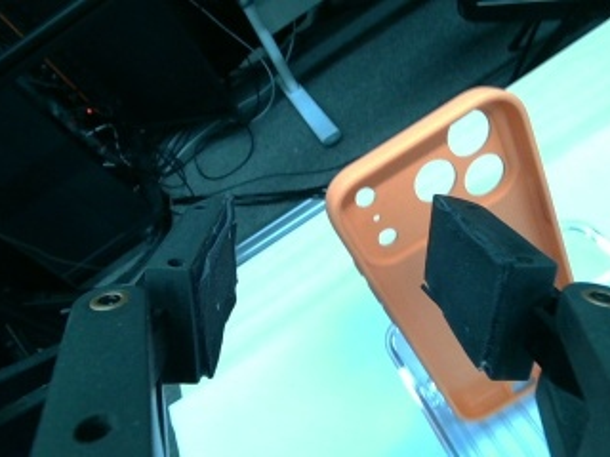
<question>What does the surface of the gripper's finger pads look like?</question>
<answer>Dark and matte</answer>
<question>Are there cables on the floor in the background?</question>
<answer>Yes, there are dark cables lying on the floor.</answer>
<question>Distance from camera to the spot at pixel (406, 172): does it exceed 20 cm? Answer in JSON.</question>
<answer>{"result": false}</answer>
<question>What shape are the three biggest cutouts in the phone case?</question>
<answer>The three biggest cutouts are round.</answer>
